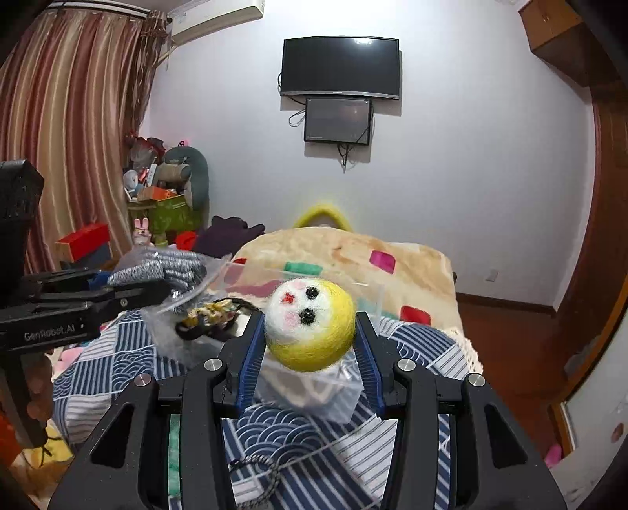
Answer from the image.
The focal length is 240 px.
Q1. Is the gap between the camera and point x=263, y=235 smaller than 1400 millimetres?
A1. Yes

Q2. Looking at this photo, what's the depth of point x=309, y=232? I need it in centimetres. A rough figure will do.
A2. Approximately 84 centimetres

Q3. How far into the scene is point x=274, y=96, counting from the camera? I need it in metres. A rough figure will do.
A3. Approximately 1.33 metres

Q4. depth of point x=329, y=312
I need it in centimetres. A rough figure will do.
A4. Approximately 10 centimetres

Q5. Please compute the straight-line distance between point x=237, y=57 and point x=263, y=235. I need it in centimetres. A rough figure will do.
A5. Approximately 147 centimetres

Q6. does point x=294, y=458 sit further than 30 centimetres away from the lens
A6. No

